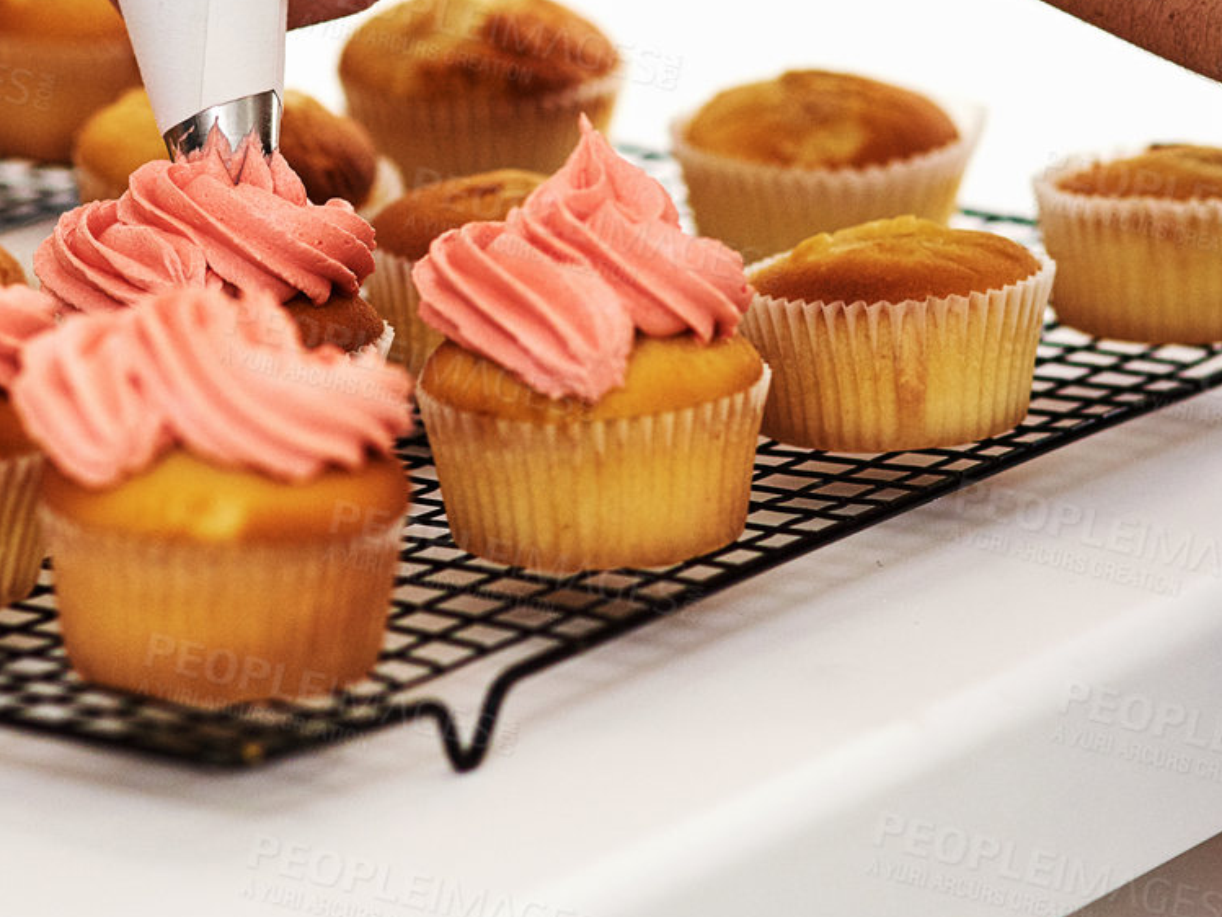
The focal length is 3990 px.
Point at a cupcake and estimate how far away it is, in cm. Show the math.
Position in the image: (588, 377)
Edge pixels: (583, 134), (606, 565)
Size in pixels = sqrt((606 - 583)**2 + (565 - 134)**2) = 432 px
Actual size ~ 8.4 cm
Depth = focal length * actual size / size in pixels = 3990 * 8.4 / 432 = 77.6 cm
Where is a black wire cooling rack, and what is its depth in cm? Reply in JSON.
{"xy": [23, 650], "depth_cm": 73.9}
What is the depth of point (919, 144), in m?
0.960
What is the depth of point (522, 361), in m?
0.780
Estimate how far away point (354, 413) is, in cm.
71.5
